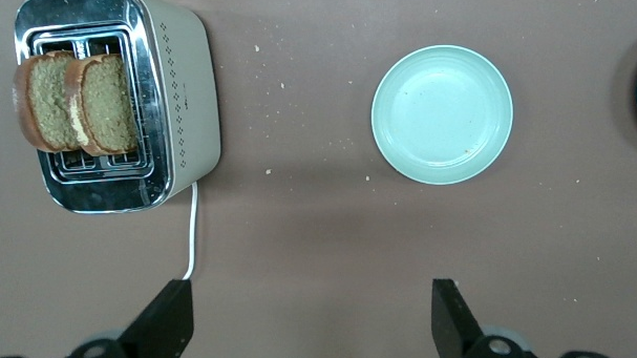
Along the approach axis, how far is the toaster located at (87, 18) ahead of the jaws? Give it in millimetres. 269 mm.
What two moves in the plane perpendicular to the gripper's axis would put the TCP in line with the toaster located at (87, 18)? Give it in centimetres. Left: 25 cm / up: 16 cm.
